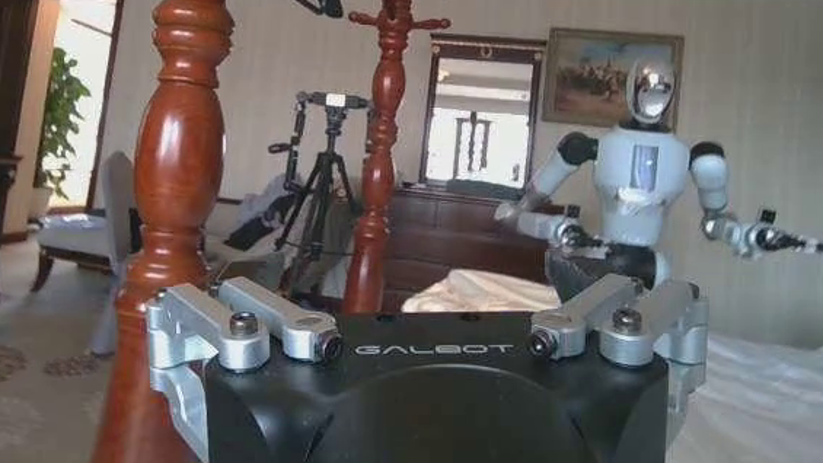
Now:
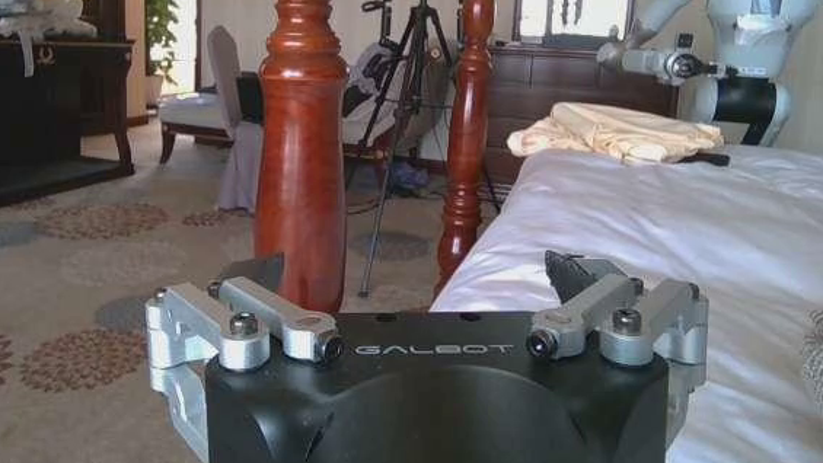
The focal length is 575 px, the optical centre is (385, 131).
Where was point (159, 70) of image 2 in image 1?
[49, 182]
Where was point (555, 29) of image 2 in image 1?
[461, 170]
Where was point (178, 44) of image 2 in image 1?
[75, 156]
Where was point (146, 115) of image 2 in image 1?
[26, 231]
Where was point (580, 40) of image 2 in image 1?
[483, 187]
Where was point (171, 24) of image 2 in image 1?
[70, 134]
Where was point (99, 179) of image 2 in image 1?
out of view
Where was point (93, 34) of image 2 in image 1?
out of view
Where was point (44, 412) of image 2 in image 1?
out of view
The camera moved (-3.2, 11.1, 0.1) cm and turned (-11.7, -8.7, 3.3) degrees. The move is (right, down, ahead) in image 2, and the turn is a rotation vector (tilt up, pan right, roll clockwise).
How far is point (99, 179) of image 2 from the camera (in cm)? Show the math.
Match in image 1: out of view, so can't triangulate
Depth by eye: about 315.3 cm
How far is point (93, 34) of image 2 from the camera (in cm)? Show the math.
Match in image 1: out of view, so can't triangulate
Depth by eye: about 315.3 cm
